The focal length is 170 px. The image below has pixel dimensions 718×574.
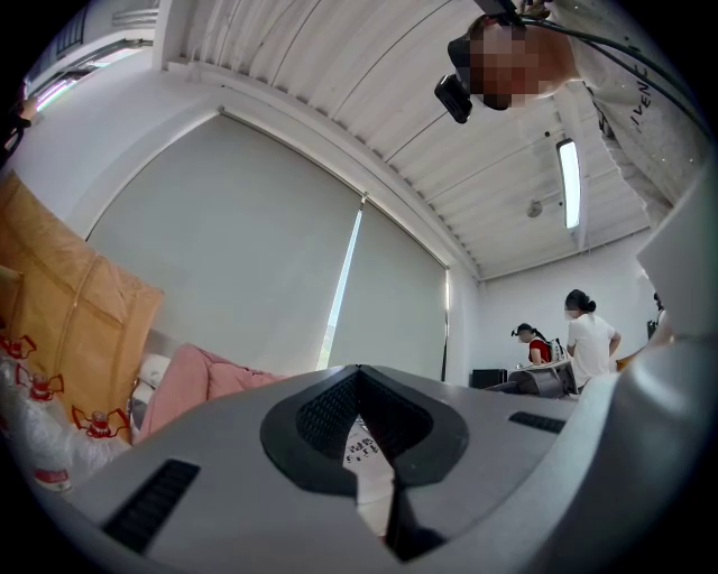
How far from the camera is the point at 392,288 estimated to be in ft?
5.172

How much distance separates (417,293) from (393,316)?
527mm

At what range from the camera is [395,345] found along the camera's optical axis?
143.5cm

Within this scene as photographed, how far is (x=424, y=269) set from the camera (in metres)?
2.065

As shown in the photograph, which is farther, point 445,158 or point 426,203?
point 426,203

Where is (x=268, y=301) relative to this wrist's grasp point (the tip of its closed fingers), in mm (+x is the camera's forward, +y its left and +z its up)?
(797, 521, -41)

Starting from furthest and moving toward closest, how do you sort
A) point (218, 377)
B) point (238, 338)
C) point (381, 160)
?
1. point (381, 160)
2. point (238, 338)
3. point (218, 377)

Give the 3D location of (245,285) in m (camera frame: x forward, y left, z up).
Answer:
(0.843, 0.629, -0.003)

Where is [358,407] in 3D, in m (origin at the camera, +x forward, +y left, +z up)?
(0.095, -0.001, -0.080)

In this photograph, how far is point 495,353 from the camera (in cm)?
216.1

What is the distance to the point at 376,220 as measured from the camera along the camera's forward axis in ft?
5.556

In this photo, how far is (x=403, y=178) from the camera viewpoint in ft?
5.622

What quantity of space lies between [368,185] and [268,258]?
4.068 feet

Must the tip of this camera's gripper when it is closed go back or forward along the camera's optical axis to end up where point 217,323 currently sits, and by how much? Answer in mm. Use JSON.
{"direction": "forward", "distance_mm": 601}

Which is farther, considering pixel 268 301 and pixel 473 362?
pixel 473 362

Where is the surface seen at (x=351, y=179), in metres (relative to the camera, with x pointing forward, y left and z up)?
(1.533, 0.059, 1.055)

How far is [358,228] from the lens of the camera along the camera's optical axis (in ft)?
4.923

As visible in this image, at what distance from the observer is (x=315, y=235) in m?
1.203

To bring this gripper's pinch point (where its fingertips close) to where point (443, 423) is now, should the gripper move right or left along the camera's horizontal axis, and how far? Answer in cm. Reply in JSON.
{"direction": "right", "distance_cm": 2.4}

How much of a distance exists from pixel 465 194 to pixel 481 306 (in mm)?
2013

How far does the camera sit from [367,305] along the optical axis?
4.401ft

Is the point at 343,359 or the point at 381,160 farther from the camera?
the point at 381,160

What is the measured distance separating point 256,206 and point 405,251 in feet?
5.020

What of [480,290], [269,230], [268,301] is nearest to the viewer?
[268,301]

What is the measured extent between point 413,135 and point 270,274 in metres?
1.754

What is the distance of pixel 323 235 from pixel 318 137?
3.270 ft

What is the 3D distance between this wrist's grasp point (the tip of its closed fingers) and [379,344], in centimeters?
130.5
